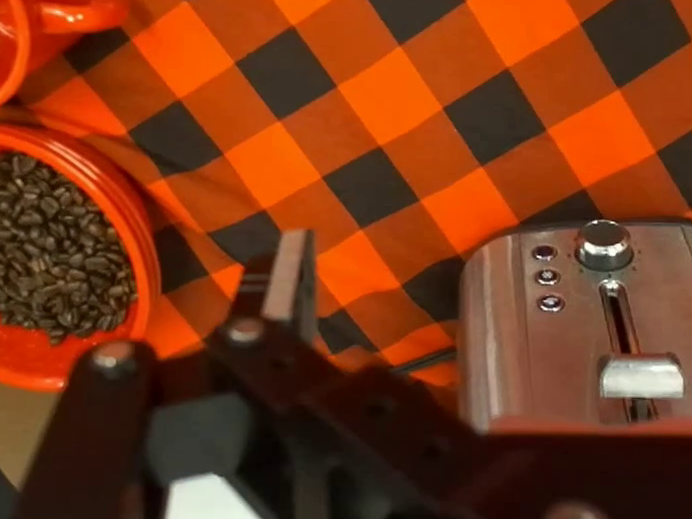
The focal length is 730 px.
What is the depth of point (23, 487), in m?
0.084
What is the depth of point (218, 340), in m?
0.114
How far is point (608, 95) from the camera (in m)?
0.372
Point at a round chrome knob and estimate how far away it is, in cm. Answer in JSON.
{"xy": [604, 251], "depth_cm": 35.7}
